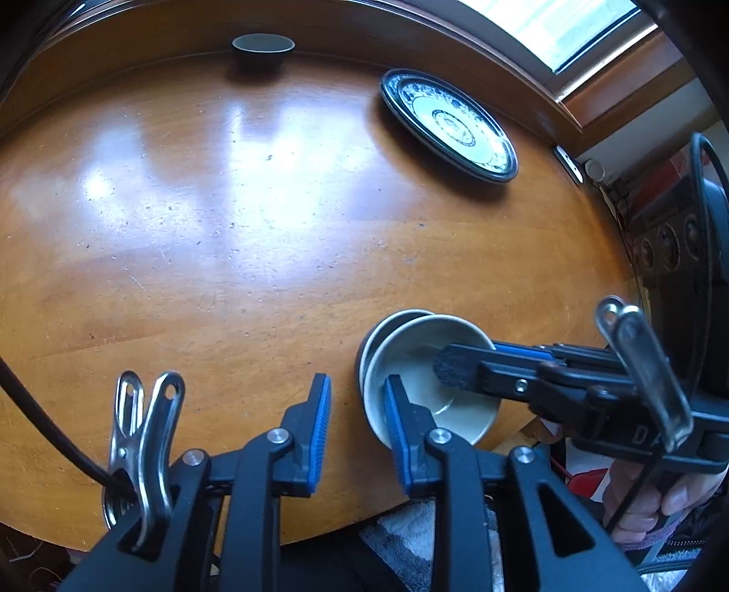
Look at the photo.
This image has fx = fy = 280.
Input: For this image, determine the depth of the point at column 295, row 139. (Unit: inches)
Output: 6.4 in
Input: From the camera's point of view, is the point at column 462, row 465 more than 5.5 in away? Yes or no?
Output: no
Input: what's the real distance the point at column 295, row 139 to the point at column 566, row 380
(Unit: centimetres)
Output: 20.4 cm
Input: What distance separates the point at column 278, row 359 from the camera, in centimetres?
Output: 12.8 cm
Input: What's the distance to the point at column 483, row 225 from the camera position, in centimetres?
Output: 21.3 cm
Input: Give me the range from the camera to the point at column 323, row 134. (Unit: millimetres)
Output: 172 mm
